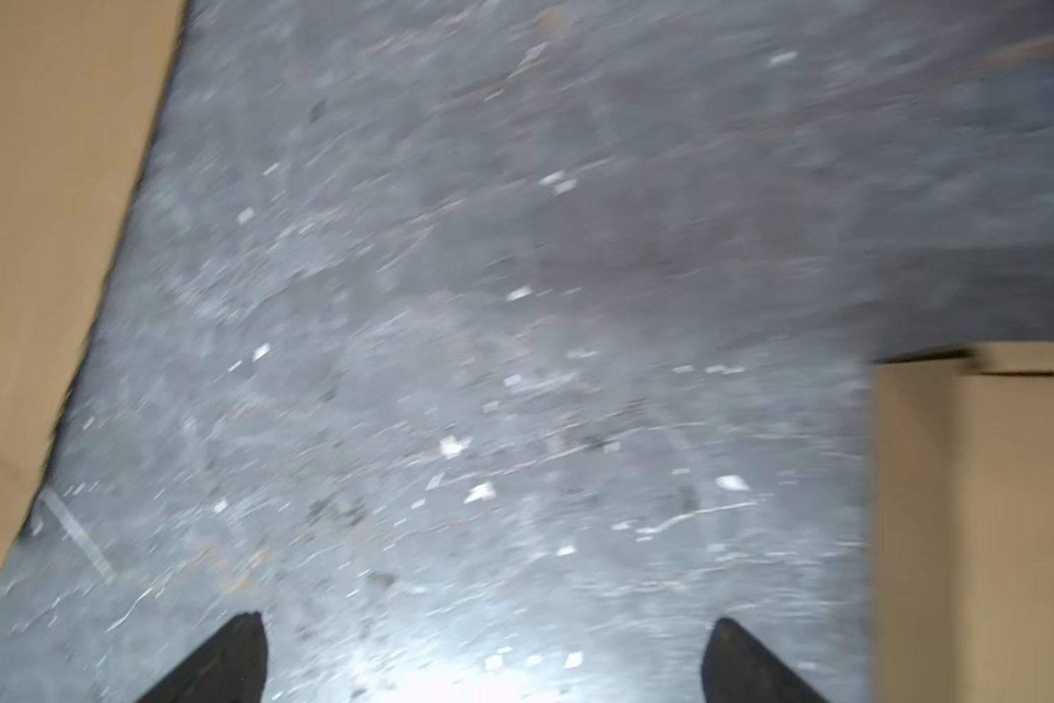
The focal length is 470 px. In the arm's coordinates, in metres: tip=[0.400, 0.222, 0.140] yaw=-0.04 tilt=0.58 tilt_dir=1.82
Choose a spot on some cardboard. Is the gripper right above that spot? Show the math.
Cardboard: pixel (4, 52)
Going straight down, the gripper lands at: (529, 508)
Error right in the picture ≈ -0.312 m
Error up in the picture ≈ 0.247 m
Picture right, in the arm's axes = (cos(yaw), sin(yaw)) = (cos(-0.04), sin(-0.04)) = (0.999, -0.040)
Picture up, in the arm's axes = (-sin(yaw), cos(yaw)) = (0.040, 0.999)
Move = error right × picture right + error up × picture up = -0.312 × (0.999, -0.040) + 0.247 × (0.040, 0.999) = (-0.302, 0.259) m
Goal = tip + move = (0.400, 0.222) + (-0.302, 0.259) = (0.098, 0.481) m
Length of the move = √((-0.302)² + 0.259²) = 0.398 m
Lined up (within 0.02 m)? 0.398 ≥ 0.02, so no
